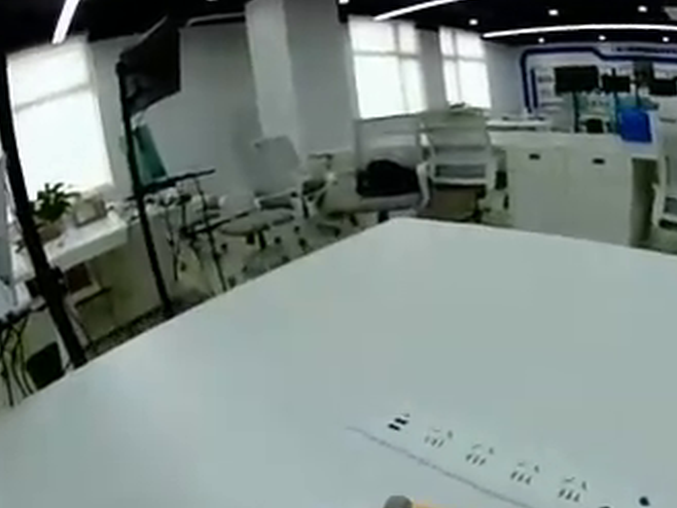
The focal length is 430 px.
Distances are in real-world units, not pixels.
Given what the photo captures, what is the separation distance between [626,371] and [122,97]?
1988 millimetres

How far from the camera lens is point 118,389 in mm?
516

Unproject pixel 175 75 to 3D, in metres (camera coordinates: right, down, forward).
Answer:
(-0.657, -0.730, 1.559)

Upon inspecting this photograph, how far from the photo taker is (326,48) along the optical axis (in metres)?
4.359

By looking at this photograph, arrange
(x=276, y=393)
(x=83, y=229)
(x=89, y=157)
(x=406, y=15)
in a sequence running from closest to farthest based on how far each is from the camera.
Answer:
(x=276, y=393) < (x=83, y=229) < (x=89, y=157) < (x=406, y=15)

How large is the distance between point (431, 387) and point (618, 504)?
222 millimetres

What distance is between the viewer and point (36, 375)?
1.823 metres

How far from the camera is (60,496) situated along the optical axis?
1.072 feet

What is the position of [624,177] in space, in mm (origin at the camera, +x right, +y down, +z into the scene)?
(1538, -475, 1993)

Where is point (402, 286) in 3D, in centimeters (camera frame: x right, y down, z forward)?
(9.9, 5.1, 67.0)

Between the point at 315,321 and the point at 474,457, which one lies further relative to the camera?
the point at 315,321

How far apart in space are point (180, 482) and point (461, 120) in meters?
2.715

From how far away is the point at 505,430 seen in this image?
0.334m

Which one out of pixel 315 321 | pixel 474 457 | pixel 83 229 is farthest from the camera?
pixel 83 229

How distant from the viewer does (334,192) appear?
3507mm

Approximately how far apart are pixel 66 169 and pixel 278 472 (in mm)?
4761

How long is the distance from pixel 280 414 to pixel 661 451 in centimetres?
36.3

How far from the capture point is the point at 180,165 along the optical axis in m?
4.675

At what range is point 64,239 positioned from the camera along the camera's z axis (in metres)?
2.249

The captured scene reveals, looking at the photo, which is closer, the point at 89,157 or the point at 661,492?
the point at 661,492

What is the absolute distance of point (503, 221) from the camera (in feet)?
8.981

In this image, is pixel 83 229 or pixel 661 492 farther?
pixel 83 229

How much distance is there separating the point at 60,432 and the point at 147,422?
5.47 inches
